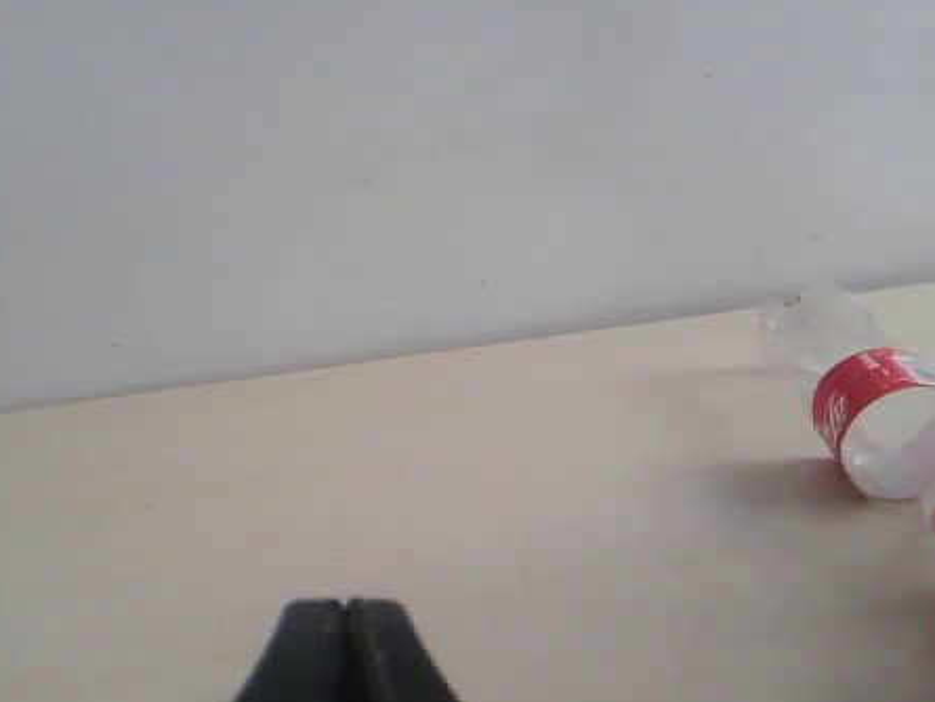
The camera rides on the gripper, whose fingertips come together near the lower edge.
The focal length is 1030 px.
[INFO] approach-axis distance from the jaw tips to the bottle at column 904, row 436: 34.0 cm
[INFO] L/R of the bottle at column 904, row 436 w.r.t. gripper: right
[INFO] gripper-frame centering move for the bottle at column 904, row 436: 25.5 cm to the right, 11.0 cm down
